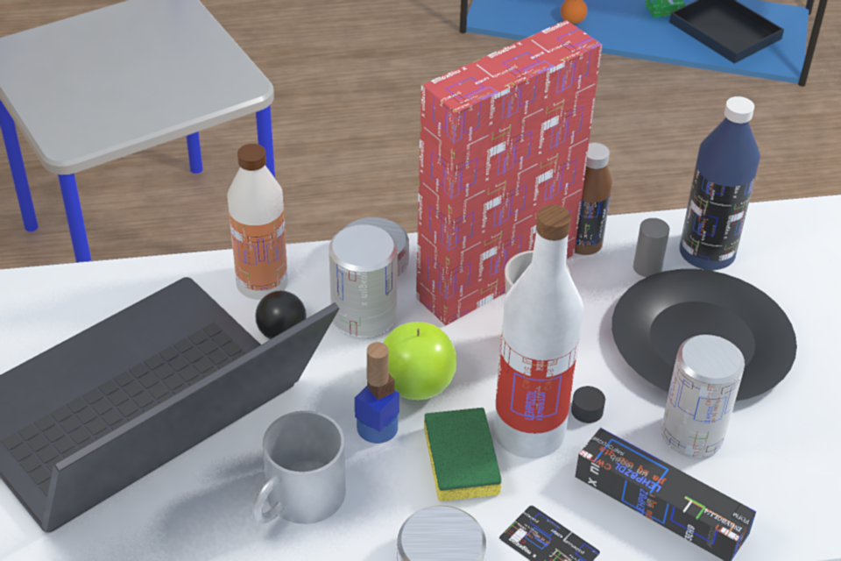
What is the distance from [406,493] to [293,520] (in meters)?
0.117

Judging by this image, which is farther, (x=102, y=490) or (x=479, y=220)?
(x=479, y=220)

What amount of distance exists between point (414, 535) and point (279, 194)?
0.413 metres

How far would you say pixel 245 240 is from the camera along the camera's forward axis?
1.535 metres

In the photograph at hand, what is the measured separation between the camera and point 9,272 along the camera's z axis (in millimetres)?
1621

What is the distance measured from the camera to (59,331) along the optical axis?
5.102 feet

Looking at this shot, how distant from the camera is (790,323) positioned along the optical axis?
1.567m

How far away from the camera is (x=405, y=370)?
1444 mm

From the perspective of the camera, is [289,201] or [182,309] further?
[289,201]

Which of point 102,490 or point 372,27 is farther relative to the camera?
point 372,27

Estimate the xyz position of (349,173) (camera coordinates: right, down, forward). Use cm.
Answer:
(-15.6, -23.6, 309.2)

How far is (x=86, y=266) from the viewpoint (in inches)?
64.17

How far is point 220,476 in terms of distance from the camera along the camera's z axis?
141.6 centimetres

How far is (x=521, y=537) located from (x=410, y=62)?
2.176m

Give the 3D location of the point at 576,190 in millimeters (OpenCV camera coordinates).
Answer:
(177, -102, 1582)

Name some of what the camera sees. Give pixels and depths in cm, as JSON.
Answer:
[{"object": "cube", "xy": [376, 408], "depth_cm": 140.9}, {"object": "can", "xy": [702, 395], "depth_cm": 137.6}]

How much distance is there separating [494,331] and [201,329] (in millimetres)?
327

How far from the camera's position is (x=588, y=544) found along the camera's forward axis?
1.365m
